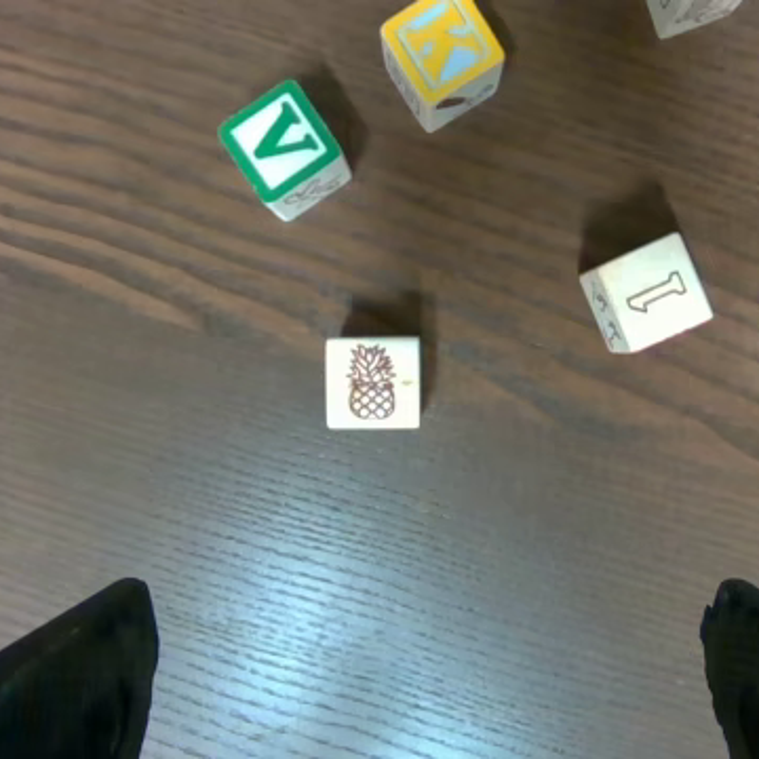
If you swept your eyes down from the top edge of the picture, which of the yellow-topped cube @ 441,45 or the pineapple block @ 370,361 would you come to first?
the yellow-topped cube
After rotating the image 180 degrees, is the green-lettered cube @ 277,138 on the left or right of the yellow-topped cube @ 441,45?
right
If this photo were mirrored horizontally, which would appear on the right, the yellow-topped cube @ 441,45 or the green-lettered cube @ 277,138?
the green-lettered cube
